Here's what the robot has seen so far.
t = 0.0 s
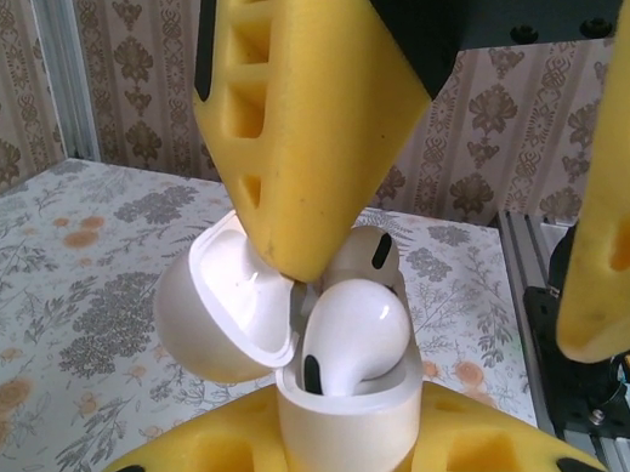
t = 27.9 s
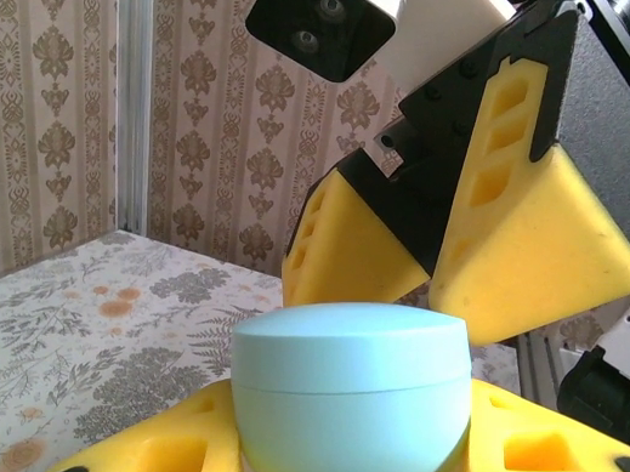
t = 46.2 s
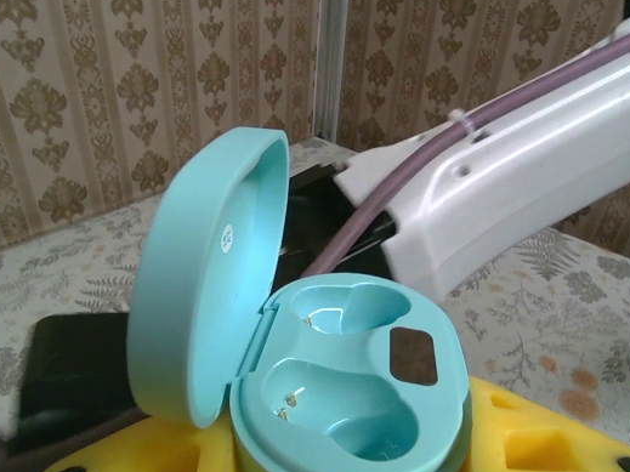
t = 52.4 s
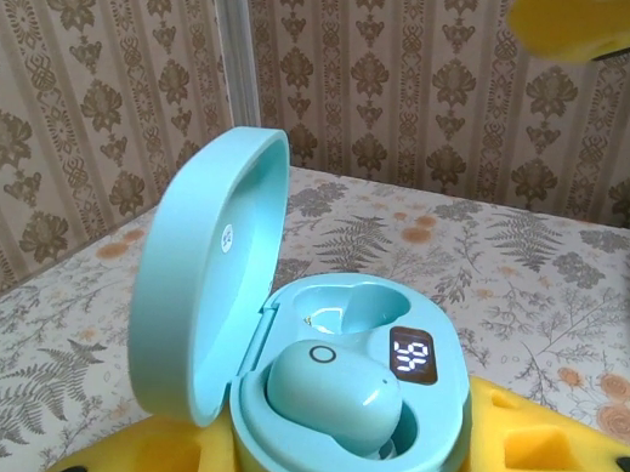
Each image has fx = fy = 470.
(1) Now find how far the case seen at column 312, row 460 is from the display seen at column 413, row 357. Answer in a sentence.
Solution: Going straight from the display seen at column 413, row 357 to the case seen at column 312, row 460 covers 1.1 in.
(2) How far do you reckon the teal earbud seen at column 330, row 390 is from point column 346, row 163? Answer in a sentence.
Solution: The distance separating the teal earbud seen at column 330, row 390 and point column 346, row 163 is roughly 32.7 in.
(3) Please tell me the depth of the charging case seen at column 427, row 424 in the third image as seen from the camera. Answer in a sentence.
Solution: Along the camera's viewing axis, the charging case seen at column 427, row 424 in the third image is 2.7 in out.
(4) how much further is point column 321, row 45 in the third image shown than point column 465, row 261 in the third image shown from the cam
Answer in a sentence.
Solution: Compared with point column 465, row 261 in the third image shown, point column 321, row 45 in the third image shown is farther from the lens by 30.7 in.
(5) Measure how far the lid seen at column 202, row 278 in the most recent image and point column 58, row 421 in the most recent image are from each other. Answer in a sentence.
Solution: Taking depth into account, the lid seen at column 202, row 278 in the most recent image and point column 58, row 421 in the most recent image are 17.5 in apart.
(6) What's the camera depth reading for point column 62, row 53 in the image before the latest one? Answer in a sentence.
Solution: Along the camera's viewing axis, point column 62, row 53 in the image before the latest one is 24.6 in out.
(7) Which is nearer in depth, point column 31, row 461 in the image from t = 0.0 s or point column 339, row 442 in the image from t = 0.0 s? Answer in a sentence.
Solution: Of point column 31, row 461 in the image from t = 0.0 s and point column 339, row 442 in the image from t = 0.0 s, the lower depth value goes to point column 339, row 442 in the image from t = 0.0 s.
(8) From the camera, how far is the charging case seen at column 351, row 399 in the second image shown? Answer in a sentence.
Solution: Along the camera's viewing axis, the charging case seen at column 351, row 399 in the second image shown is 2.4 in out.
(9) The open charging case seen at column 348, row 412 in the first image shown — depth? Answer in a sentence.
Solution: The z-distance from the camera to the open charging case seen at column 348, row 412 in the first image shown is 2.3 in.
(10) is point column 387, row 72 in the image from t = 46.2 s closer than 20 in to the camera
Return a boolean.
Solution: False
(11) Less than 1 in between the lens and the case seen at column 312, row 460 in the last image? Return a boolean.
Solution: False
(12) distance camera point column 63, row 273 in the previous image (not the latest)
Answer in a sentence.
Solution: The scene depth at point column 63, row 273 in the previous image (not the latest) is 23.4 in.
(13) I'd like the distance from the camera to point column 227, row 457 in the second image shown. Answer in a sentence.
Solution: The distance from the camera to point column 227, row 457 in the second image shown is 2.5 in.
